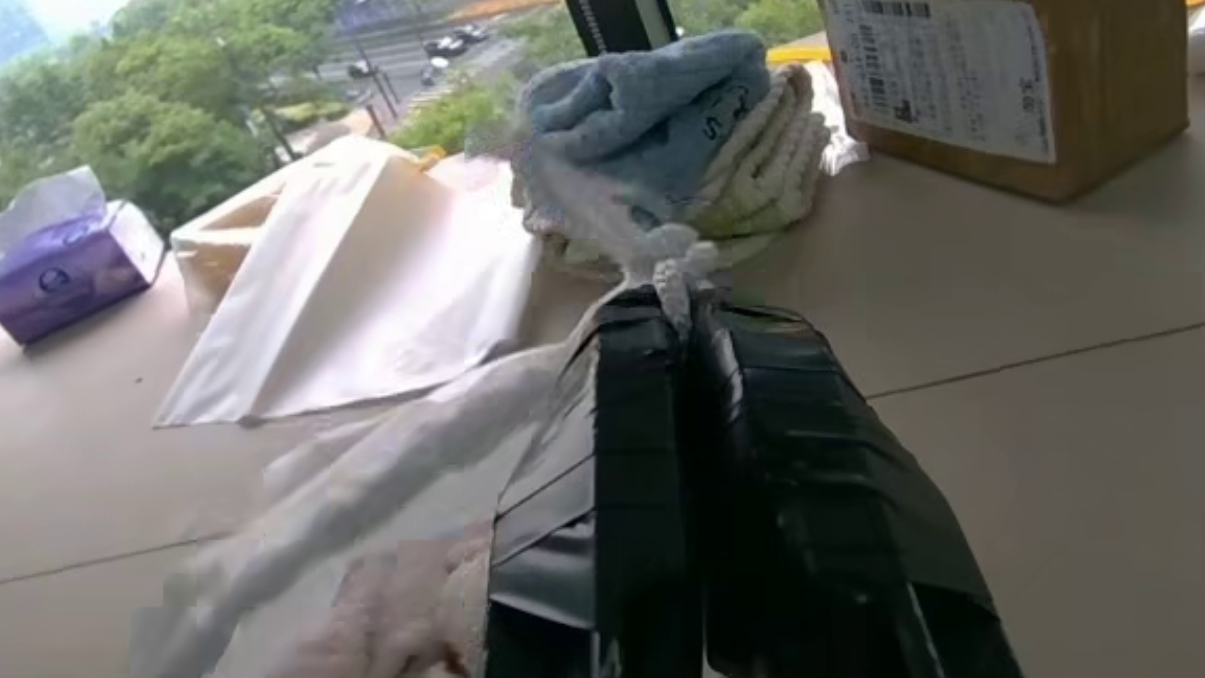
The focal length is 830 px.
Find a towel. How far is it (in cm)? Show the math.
Position in the image: (758, 185)
Edge pixels: (733, 135), (813, 196)
Span in the image = sqrt((813 - 733)^2 + (196 - 135)^2) = 101 px
Actual span: about 5.0 cm
Depth = focal length * actual span / span in the image = 830 * 5.0 / 101 = 41.1 cm
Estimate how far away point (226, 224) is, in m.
0.567
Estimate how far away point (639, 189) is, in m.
0.374
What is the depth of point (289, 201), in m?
0.540
